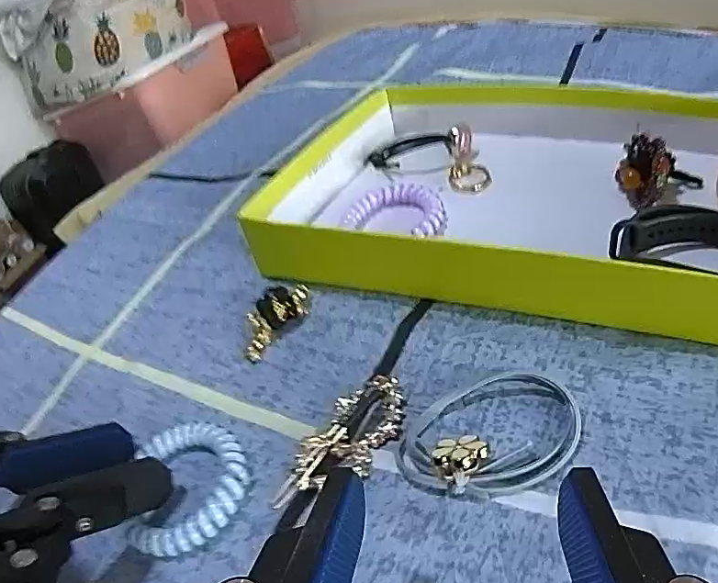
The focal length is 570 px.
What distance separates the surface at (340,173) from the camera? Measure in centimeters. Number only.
31.5
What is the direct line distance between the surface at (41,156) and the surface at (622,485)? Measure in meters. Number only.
1.663
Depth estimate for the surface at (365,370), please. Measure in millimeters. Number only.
206
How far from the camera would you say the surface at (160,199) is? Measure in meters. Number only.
0.386
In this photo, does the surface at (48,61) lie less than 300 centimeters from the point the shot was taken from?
Yes.
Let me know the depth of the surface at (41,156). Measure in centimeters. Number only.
140.0
